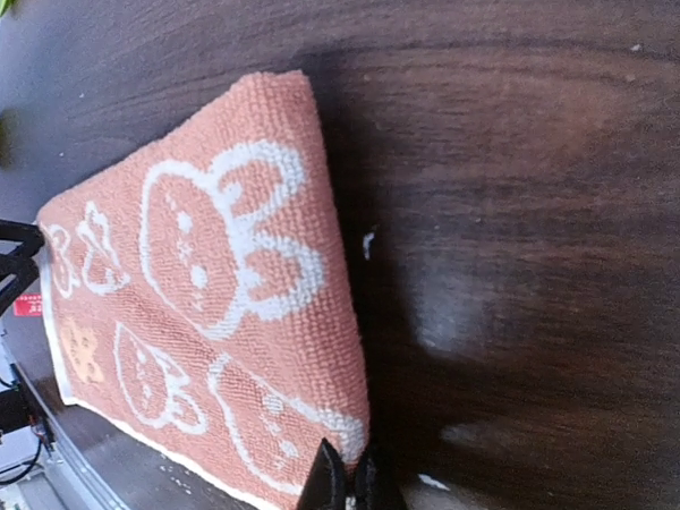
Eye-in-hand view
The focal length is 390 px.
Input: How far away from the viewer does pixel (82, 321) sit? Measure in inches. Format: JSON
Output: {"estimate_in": 7.0}
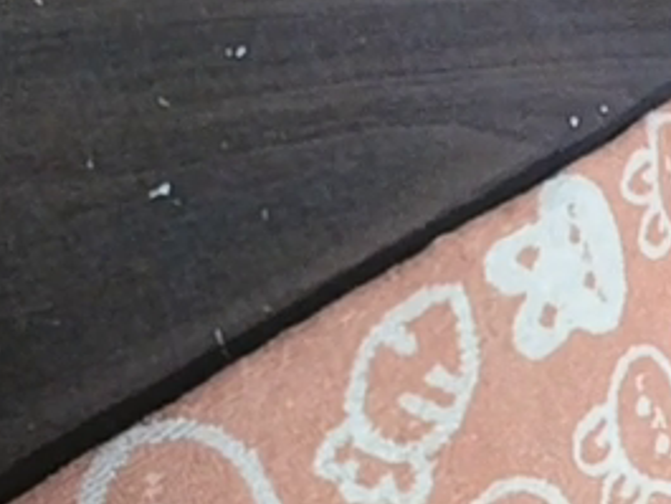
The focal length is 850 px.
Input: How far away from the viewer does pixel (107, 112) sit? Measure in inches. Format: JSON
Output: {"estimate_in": 7.6}
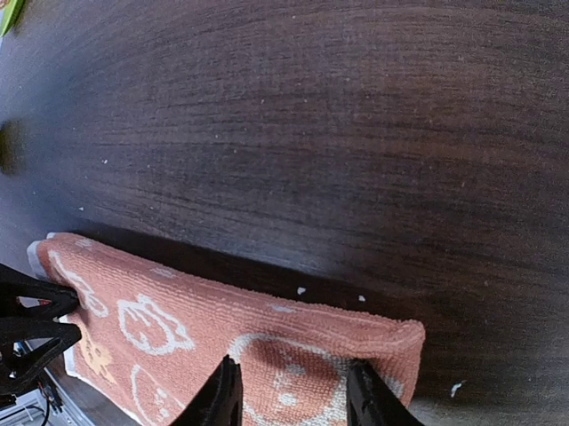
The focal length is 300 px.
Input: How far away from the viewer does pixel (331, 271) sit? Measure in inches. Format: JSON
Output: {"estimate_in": 3.8}
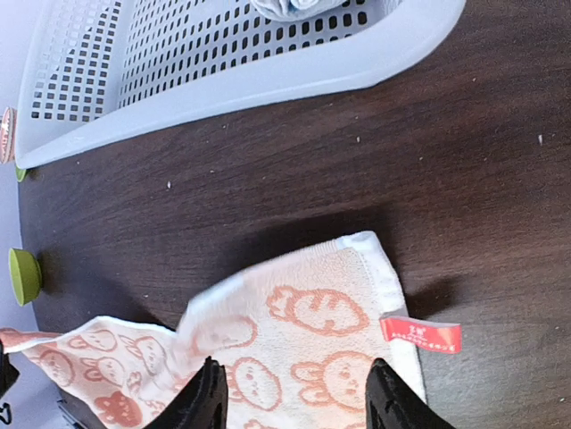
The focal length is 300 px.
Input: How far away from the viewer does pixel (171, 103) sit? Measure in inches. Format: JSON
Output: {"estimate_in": 3.7}
